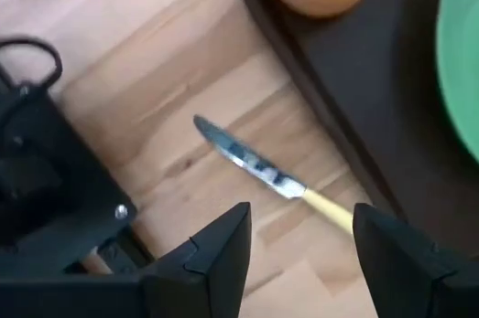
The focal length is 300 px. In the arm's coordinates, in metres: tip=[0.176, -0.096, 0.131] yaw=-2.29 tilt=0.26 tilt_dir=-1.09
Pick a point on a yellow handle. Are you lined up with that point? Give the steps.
Yellow handle: at (335, 213)
Spot straight below the gripper: (276, 173)
Error right in the picture ≈ 0.049 m
Error up in the picture ≈ -0.034 m
Picture right, in the arm's axes = (cos(yaw), sin(yaw)) = (cos(-2.29), sin(-2.29)) = (-0.659, -0.752)
Picture up, in the arm's axes = (-sin(yaw), cos(yaw)) = (0.752, -0.659)
Move = error right * picture right + error up * picture up = 0.049 * (-0.659, -0.752) + (-0.034) * (0.752, -0.659) = (-0.058, -0.014) m
New position = tip + move = (0.176, -0.096) + (-0.058, -0.014) = (0.118, -0.110) m
Distance to move = sqrt((-0.058)^2 + (-0.014)^2) = 0.060 m
Lined up (within 0.02 m)? 0.060 >= 0.02, so no
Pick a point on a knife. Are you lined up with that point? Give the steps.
Knife: at (237, 152)
Spot straight below the gripper: (276, 173)
Error right in the picture ≈ -0.031 m
Error up in the picture ≈ 0.018 m
Picture right, in the arm's axes = (cos(yaw), sin(yaw)) = (cos(-2.29), sin(-2.29)) = (-0.659, -0.752)
Picture up, in the arm's axes = (-sin(yaw), cos(yaw)) = (0.752, -0.659)
Move = error right * picture right + error up * picture up = -0.031 * (-0.659, -0.752) + 0.018 * (0.752, -0.659) = (0.034, 0.011) m
New position = tip + move = (0.176, -0.096) + (0.034, 0.011) = (0.210, -0.085) m
Distance to move = sqrt(0.034^2 + 0.011^2) = 0.036 m
Lined up (within 0.02 m)? 0.036 >= 0.02, so no
